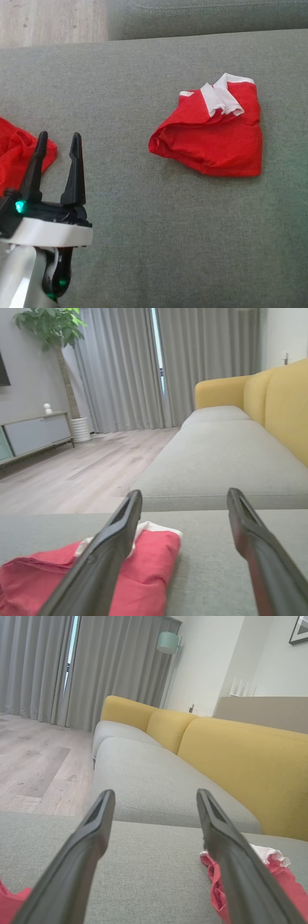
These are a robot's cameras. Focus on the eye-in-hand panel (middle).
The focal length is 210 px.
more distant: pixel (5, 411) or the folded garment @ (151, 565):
Pixel (5, 411)
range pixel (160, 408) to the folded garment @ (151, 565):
11.7 ft
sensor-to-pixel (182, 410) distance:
11.7 ft
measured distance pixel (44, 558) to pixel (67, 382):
11.2 ft
